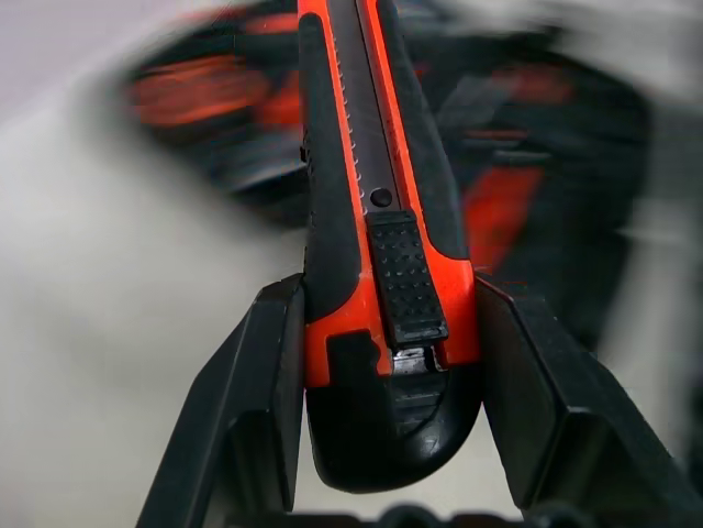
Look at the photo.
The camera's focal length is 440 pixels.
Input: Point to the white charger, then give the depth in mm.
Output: white charger not found
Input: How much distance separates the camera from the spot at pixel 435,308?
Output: 86 millimeters
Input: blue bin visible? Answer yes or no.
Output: no
